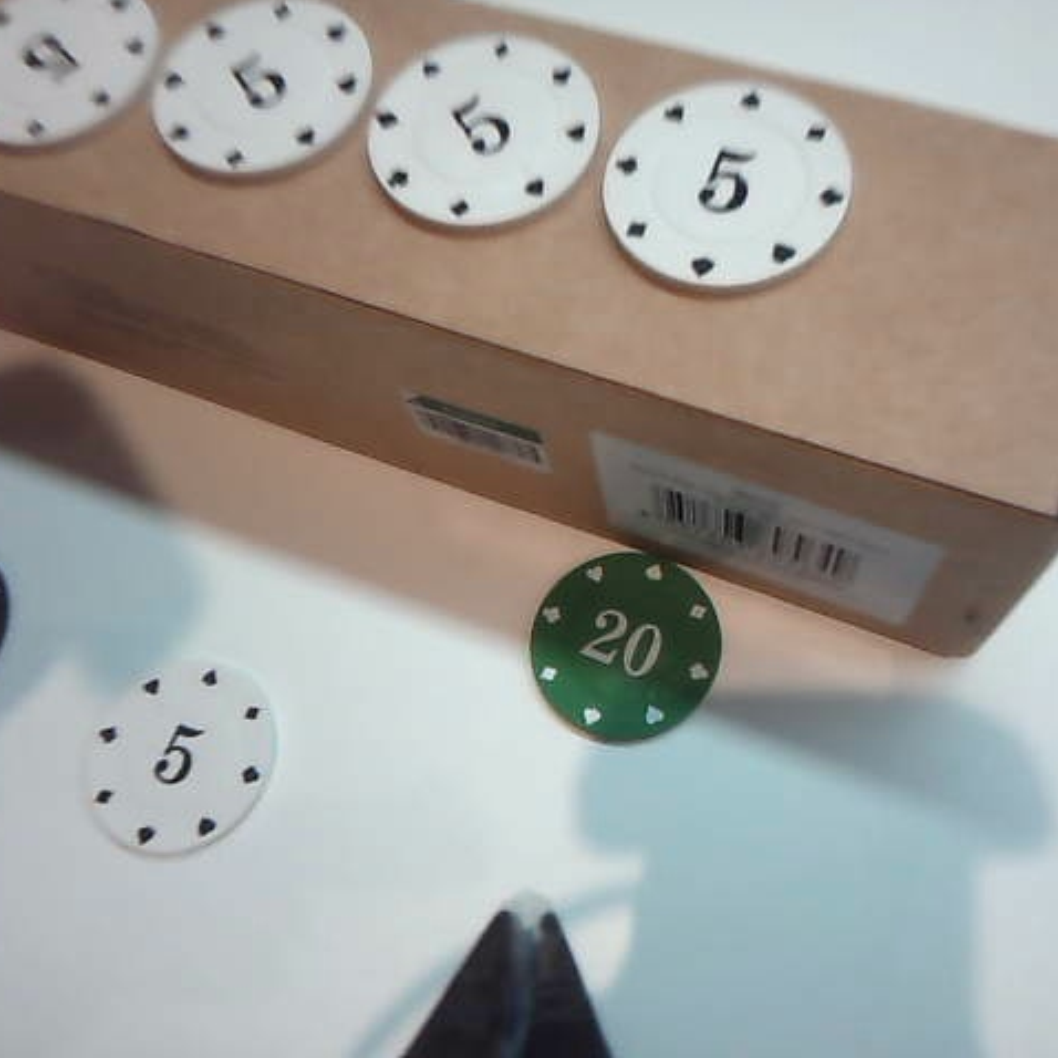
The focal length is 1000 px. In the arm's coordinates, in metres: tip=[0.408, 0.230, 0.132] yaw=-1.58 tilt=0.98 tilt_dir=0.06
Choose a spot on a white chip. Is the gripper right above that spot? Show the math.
White chip: pixel (727, 189)
Where the gripper would land: (625, 947)
Error right in the image ≈ 0.021 m
Error up in the image ≈ 0.106 m
Image right, in the arm's axes = (cos(yaw), sin(yaw)) = (cos(-1.58), sin(-1.58)) = (-0.009, -1.000)
Image up, in the arm's axes = (-sin(yaw), cos(yaw)) = (1.000, -0.009)
Move = error right · image right + error up · image up = 0.021 · (-0.009, -1.000) + 0.106 · (1.000, -0.009) = (0.106, -0.022) m
Goal = tip + move = (0.408, 0.230) + (0.106, -0.022) = (0.514, 0.208) m
Distance to move = √(0.106² + (-0.022)²) = 0.108 m
Lined up (within 0.02 m)? 0.108 ≥ 0.02, so no
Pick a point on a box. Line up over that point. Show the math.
Box: pixel (864, 439)
Where the gripper would land: (625, 947)
Error right in the image ≈ 0.039 m
Error up in the image ≈ 0.065 m
Image right, in the arm's axes = (cos(yaw), sin(yaw)) = (cos(-1.58), sin(-1.58)) = (-0.009, -1.000)
Image up, in the arm's axes = (-sin(yaw), cos(yaw)) = (1.000, -0.009)
Move = error right · image right + error up · image up = 0.039 · (-0.009, -1.000) + 0.065 · (1.000, -0.009) = (0.065, -0.040) m
Goal = tip + move = (0.408, 0.230) + (0.065, -0.040) = (0.473, 0.190) m
Distance to move = √(0.065² + (-0.040)²) = 0.076 m
Already lined up (within 0.02 m)? 0.076 ≥ 0.02, so no
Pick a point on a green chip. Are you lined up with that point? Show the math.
Green chip: pixel (623, 649)
Where the gripper would land: (625, 947)
Error right in the image ≈ -0.002 m
Error up in the image ≈ 0.055 m
Image right, in the arm's axes = (cos(yaw), sin(yaw)) = (cos(-1.58), sin(-1.58)) = (-0.009, -1.000)
Image up, in the arm's axes = (-sin(yaw), cos(yaw)) = (1.000, -0.009)
Move = error right · image right + error up · image up = -0.002 · (-0.009, -1.000) + 0.055 · (1.000, -0.009) = (0.055, 0.002) m
Goal = tip + move = (0.408, 0.230) + (0.055, 0.002) = (0.463, 0.232) m
Distance to move = √(0.055² + 0.002²) = 0.055 m
Lined up (within 0.02 m)? 0.055 ≥ 0.02, so no
